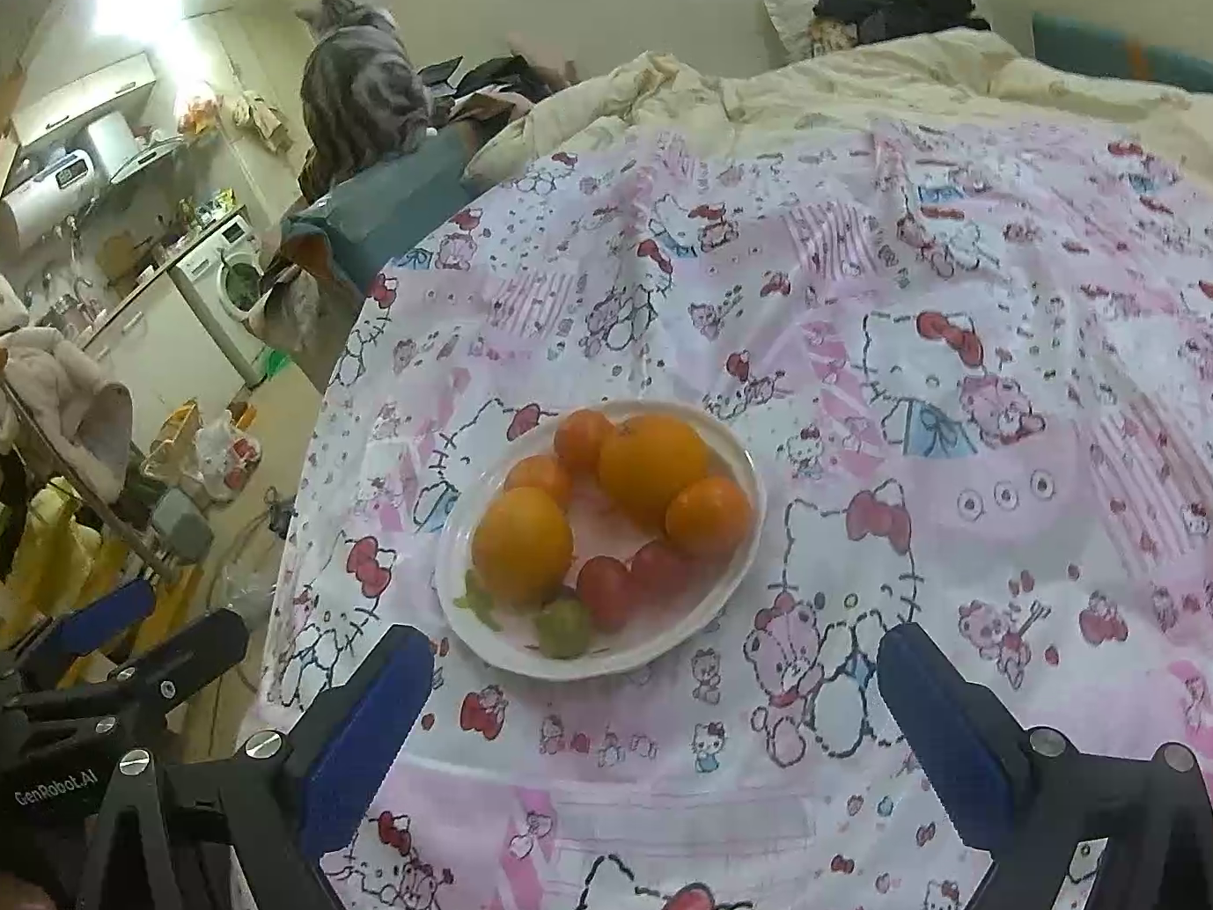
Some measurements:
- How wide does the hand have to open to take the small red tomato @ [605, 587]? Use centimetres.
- 3 centimetres
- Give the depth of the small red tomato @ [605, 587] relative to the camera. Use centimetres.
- 27 centimetres
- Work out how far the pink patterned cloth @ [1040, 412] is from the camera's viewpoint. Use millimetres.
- 261 millimetres
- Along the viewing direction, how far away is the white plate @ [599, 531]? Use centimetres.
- 33 centimetres
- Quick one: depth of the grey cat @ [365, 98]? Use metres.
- 0.50 metres
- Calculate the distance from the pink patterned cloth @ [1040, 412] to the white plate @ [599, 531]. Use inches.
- 11 inches
